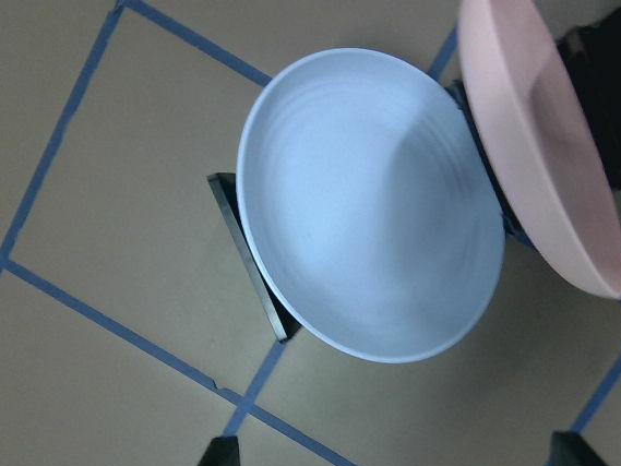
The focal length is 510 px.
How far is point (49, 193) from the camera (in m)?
0.413
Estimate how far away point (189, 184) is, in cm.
40.6
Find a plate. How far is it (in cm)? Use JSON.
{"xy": [372, 217], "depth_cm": 35.3}
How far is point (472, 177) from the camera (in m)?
0.351
